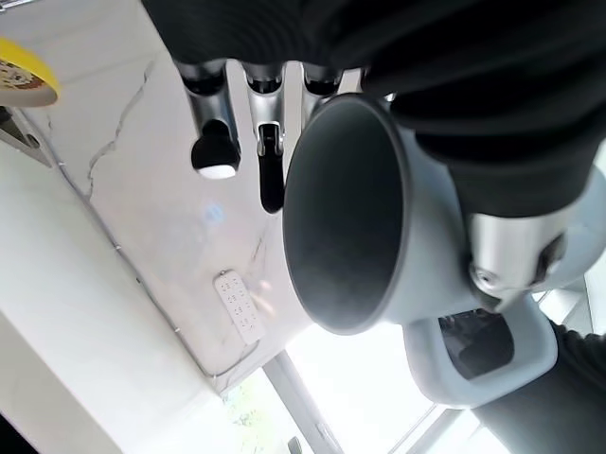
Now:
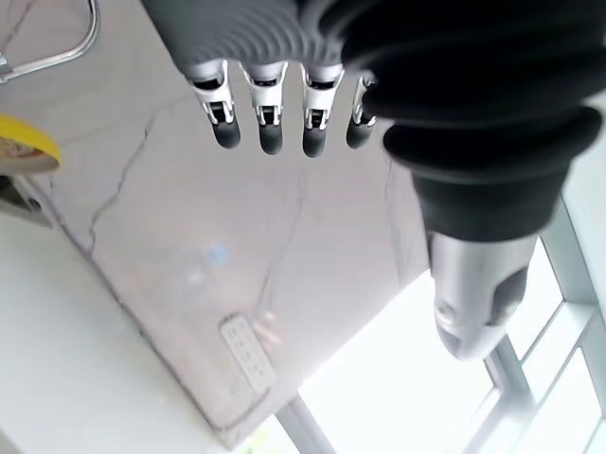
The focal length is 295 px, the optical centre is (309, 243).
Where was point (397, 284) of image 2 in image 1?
hidden
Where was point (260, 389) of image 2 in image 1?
[250, 341]
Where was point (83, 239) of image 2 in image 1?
[81, 184]
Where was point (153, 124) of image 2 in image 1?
[154, 70]
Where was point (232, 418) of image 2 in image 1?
[223, 367]
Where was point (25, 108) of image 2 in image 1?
[23, 45]
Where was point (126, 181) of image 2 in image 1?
[125, 128]
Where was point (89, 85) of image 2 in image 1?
[89, 24]
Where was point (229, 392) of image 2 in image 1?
[221, 343]
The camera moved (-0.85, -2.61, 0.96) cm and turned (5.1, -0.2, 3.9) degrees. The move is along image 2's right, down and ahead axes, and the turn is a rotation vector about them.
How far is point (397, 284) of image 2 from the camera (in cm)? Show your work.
Match in image 1: hidden, so can't triangulate
Estimated depth ≈ 93.3 cm
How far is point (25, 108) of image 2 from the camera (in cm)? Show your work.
Match in image 1: (23, 45)
Lens distortion: small
Corrected for the turn = (23, 45) rotated by (-5.1, 0.2, -3.9) degrees = (28, 100)
Disparity in y = 100 - 108 = -8 px, too small to triangulate
Estimated depth ≈ 59.5 cm
